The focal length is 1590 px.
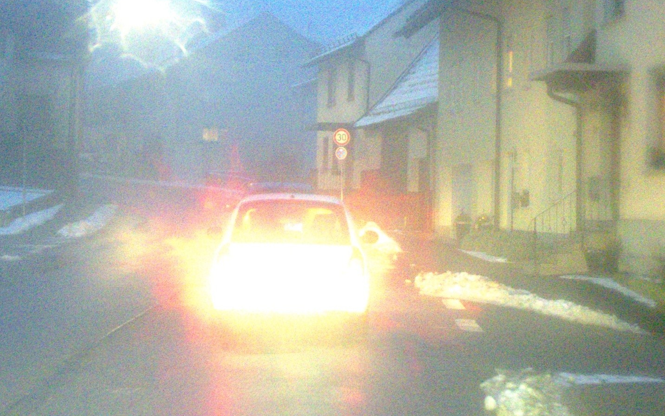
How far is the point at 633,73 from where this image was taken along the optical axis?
1064 inches

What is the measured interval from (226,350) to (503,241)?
17.7 metres

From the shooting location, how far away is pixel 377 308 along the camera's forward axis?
15164 millimetres

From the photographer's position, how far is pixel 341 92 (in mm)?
56732

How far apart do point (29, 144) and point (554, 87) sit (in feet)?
92.9

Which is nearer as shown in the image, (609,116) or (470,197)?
(609,116)

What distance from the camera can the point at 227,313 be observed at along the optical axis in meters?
15.1

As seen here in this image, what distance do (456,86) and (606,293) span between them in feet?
75.5

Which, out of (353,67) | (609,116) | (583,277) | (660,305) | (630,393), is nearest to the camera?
(630,393)

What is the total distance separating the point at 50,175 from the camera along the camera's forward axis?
65.3 metres

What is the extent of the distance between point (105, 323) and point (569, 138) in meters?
17.2

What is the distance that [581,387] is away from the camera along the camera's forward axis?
1222 cm

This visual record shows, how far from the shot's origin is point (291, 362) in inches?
588

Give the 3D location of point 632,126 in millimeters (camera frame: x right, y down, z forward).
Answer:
(5317, -1428, 28353)

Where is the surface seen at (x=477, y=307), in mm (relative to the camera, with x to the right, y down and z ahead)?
(2007, 1359, 22034)

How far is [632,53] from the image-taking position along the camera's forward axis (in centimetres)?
2761

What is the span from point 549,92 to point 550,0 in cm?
198

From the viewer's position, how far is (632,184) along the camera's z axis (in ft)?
92.8

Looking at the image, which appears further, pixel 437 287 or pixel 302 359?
pixel 437 287

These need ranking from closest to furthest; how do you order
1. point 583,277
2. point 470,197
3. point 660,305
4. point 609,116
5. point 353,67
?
point 660,305 < point 583,277 < point 609,116 < point 470,197 < point 353,67

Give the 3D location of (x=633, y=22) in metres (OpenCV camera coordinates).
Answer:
(5.21, -3.20, 27.71)

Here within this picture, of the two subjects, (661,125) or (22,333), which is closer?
(22,333)

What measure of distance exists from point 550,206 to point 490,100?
7718 mm
